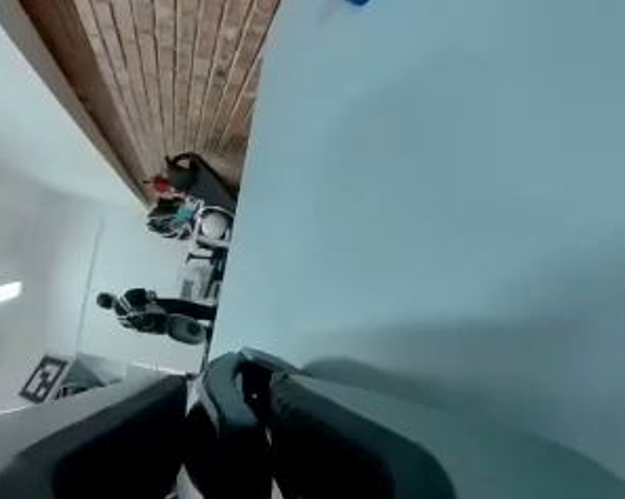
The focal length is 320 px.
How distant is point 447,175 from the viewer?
0.463 feet

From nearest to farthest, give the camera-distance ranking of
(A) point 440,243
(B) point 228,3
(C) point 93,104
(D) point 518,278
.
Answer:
1. (D) point 518,278
2. (A) point 440,243
3. (B) point 228,3
4. (C) point 93,104

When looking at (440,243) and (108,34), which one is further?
(108,34)

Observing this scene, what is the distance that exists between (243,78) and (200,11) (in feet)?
0.992

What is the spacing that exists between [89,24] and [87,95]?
0.555 metres

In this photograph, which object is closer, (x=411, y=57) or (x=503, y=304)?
(x=503, y=304)

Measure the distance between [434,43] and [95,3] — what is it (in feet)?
2.842

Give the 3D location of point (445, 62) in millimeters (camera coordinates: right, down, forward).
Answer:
(70, -90, 145)

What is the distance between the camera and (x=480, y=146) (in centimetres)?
12.5

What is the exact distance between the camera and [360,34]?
23.0 cm

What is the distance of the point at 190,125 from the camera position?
131.5 cm

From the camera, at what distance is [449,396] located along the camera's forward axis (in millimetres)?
119

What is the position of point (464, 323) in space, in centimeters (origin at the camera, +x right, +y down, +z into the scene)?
(5.8, 2.8, 12.2)

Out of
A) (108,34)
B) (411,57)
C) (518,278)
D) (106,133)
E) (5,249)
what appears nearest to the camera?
(518,278)

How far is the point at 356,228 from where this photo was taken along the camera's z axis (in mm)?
206

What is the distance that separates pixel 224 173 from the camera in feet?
6.828

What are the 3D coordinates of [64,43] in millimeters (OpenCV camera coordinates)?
(-745, -653, 673)

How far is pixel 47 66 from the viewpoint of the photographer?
2.206 feet

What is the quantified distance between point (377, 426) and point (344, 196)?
0.556 ft

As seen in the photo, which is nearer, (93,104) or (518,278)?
(518,278)

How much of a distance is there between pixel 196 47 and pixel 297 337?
0.860m

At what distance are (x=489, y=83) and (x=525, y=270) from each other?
0.076 meters

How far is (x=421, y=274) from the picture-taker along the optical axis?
0.483ft
